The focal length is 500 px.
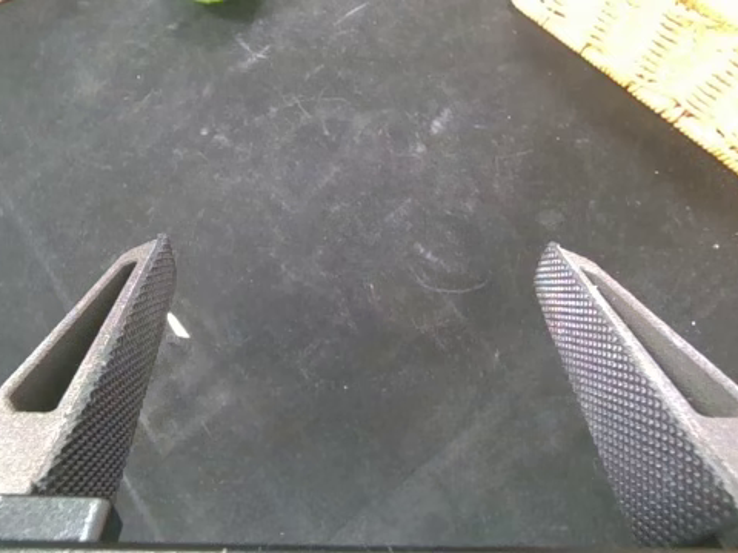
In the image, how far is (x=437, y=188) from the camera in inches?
10.80

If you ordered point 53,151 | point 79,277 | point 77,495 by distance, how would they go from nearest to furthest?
point 77,495 → point 79,277 → point 53,151

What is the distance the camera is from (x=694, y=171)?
0.27 meters

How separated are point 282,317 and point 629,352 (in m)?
0.19

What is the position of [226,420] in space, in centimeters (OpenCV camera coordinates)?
(-7.1, 7.1, 24.1)

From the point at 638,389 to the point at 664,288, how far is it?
0.19 m

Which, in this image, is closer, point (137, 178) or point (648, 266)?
point (648, 266)

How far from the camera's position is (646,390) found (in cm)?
8.9

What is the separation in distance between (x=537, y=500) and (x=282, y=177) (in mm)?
205

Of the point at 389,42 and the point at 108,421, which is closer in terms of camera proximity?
the point at 108,421

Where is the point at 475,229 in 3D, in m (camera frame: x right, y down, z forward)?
(0.055, -0.024, 0.267)

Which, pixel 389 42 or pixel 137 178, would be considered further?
pixel 389 42

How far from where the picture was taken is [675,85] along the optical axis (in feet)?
0.86

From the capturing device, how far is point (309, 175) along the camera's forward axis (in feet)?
0.91

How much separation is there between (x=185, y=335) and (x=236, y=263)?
0.153 ft

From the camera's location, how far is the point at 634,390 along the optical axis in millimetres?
93

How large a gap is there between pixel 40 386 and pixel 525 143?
0.26 m

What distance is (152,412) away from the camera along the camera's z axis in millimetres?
243

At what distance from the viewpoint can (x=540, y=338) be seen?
25.0 cm

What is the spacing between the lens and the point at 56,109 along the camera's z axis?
0.970 ft

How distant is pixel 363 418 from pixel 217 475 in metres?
0.08

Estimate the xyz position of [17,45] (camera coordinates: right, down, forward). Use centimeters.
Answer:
(-23.6, -15.6, 31.1)

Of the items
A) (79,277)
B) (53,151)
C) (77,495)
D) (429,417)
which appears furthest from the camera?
(53,151)
